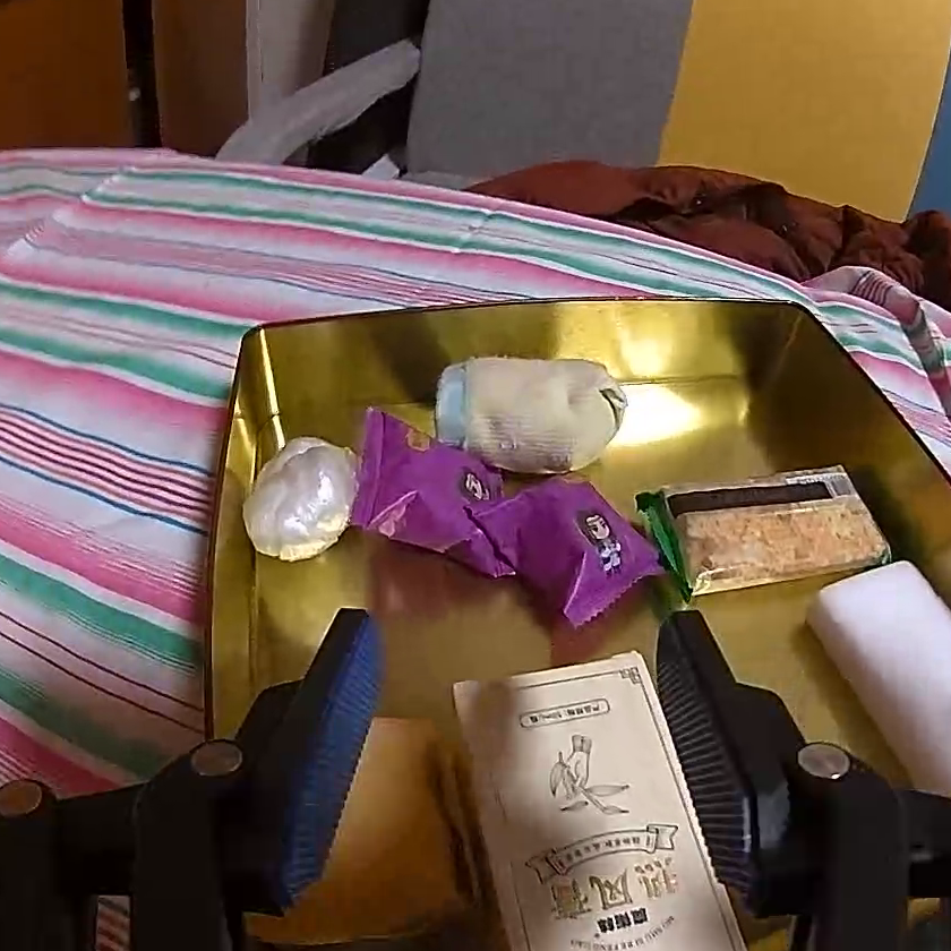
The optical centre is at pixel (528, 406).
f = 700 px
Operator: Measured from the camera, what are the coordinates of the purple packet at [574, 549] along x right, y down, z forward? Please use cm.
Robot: [2.0, 3.8, 23.9]
